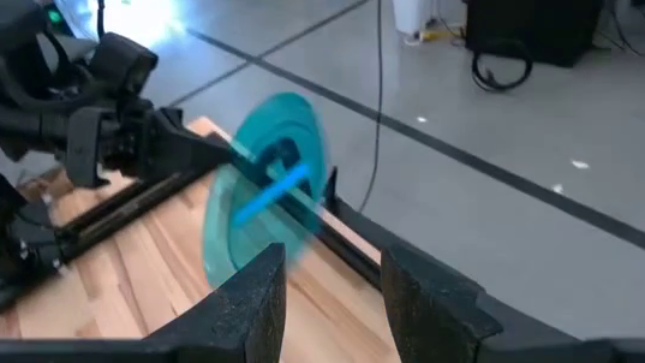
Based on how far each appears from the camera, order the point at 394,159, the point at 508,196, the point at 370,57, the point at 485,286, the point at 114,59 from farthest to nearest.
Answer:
1. the point at 370,57
2. the point at 394,159
3. the point at 508,196
4. the point at 485,286
5. the point at 114,59

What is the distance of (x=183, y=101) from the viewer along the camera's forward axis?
2645 millimetres

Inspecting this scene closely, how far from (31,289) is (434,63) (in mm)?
2338

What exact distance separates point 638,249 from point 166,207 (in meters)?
1.47

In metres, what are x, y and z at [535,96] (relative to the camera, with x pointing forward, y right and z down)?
(1.995, 1.052, -0.419)

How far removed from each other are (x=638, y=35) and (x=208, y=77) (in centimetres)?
261.9

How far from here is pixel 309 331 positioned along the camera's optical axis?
1.454 ft

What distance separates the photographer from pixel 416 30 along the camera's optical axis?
2702 mm

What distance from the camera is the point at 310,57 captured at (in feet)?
9.19

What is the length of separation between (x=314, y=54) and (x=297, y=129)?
8.791 feet

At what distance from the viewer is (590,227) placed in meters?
1.41

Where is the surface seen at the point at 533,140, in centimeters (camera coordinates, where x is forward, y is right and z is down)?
(177.8, 93.4, -18.3)

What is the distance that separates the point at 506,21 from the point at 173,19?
320.5 centimetres

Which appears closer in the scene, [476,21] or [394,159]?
[394,159]

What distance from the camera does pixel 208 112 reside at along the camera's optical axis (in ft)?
8.23

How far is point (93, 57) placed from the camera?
0.32 meters

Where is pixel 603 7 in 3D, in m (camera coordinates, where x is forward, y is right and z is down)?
(2.112, 1.456, -0.900)

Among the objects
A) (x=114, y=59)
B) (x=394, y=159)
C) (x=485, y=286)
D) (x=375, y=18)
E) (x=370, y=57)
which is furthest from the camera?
(x=375, y=18)

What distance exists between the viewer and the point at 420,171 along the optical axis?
1.76m

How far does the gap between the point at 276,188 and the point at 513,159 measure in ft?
5.45

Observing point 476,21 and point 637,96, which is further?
point 476,21

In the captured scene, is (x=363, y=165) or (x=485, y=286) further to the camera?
(x=363, y=165)

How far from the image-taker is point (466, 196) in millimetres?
1611
